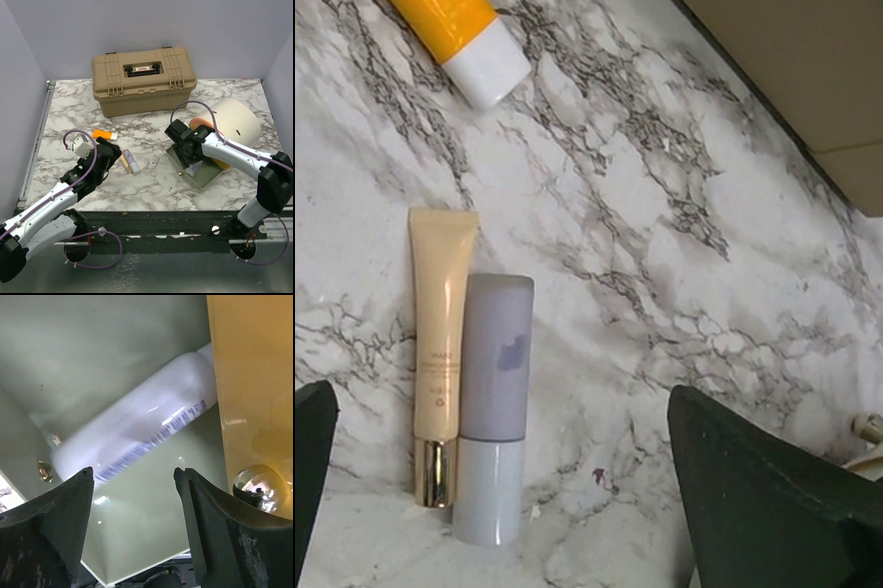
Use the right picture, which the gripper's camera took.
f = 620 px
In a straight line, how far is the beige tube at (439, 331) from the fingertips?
4.5 in

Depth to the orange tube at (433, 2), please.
9.7 in

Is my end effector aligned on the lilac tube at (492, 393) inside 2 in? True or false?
false

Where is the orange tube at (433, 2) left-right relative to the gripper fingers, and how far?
1.2 in to the left

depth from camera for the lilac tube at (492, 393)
10.3 in

